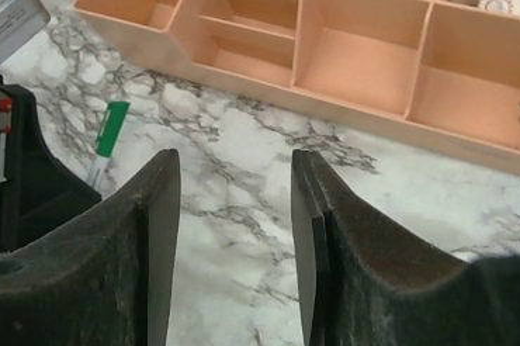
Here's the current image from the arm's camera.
<question>With x increasing rightward, is the step dx from the image centre to the green pen @ (x=94, y=173) positive?</question>
<answer>No</answer>
<question>With col = 1 - int(2 * x / width), which index would the green pen @ (x=94, y=173) get, column 1 or column 0?</question>
<answer>Column 1</answer>
